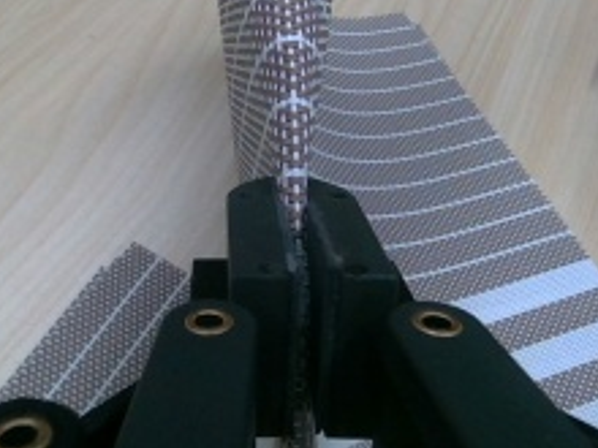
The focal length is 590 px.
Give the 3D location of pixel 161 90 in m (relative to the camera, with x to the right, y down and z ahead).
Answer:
(-0.063, -0.061, 0.264)

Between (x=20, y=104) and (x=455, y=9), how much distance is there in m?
0.229

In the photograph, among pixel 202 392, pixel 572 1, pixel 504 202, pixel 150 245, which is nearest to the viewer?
pixel 202 392

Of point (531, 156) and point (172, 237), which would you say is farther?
point (531, 156)

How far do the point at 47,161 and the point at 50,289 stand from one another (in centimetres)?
6.0

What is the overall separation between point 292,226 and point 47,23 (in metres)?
0.239

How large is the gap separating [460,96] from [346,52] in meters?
0.058

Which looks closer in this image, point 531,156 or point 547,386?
point 547,386

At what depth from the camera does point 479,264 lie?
0.768 ft

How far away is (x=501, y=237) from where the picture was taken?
242 millimetres

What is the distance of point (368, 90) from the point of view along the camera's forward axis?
0.279 meters

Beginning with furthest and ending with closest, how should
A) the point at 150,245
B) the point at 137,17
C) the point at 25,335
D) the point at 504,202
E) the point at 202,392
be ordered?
the point at 137,17 > the point at 504,202 > the point at 150,245 > the point at 25,335 > the point at 202,392

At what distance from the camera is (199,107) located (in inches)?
10.26

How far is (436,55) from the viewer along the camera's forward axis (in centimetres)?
29.8

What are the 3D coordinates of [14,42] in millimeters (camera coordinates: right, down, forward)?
(-140, -89, 270)

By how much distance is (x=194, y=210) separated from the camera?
231mm

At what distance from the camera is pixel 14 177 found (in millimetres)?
228

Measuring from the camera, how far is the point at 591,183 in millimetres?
263

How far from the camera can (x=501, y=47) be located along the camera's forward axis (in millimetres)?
307

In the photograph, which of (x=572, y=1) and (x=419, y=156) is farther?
(x=572, y=1)

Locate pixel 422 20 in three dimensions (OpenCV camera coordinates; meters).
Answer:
(0.065, -0.108, 0.313)

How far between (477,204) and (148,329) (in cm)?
14.0
